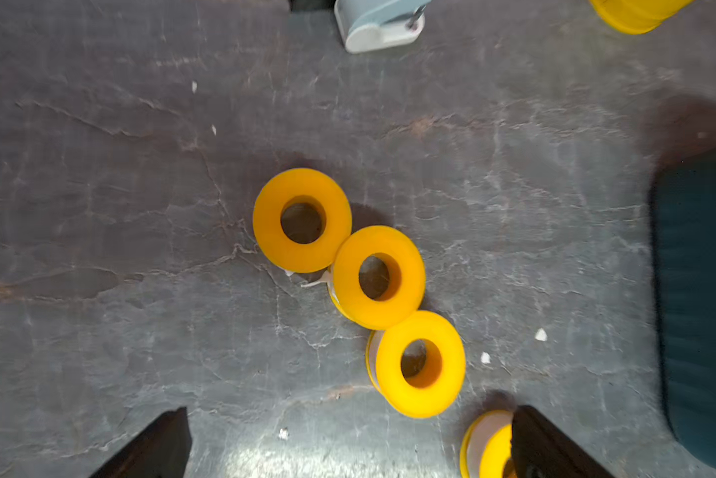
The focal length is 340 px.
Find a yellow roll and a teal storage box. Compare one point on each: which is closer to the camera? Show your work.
Yellow roll: pixel (299, 186), depth: about 19.7 cm
Teal storage box: pixel (706, 296), depth: about 23.0 cm
Comparison: 19.7 < 23.0
Closer to the camera: yellow roll
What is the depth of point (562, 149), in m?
0.268
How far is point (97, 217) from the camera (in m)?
0.195
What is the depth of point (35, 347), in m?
0.182
